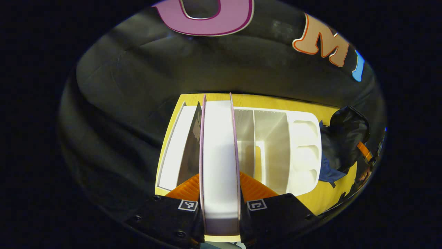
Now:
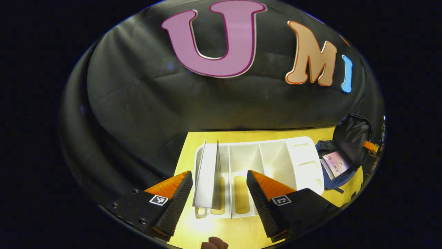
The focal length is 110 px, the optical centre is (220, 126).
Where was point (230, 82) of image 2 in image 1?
[225, 41]
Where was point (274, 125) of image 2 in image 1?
[275, 93]
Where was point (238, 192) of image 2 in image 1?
hidden
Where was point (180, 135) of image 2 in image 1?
[171, 98]
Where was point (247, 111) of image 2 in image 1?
[245, 75]
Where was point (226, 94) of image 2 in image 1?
[220, 54]
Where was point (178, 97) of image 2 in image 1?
[167, 60]
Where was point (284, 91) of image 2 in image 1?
[290, 58]
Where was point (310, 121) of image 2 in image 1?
[315, 97]
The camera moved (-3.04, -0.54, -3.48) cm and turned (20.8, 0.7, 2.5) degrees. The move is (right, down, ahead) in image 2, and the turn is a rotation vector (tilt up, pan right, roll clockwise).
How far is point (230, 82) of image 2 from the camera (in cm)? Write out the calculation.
Match in image 1: (225, 41)
Lens distortion: too large to triangulate
Estimated depth ~ 31.8 cm
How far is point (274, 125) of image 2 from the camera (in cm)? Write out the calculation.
Match in image 1: (275, 93)
Lens distortion: too large to triangulate
Estimated depth ~ 47.6 cm
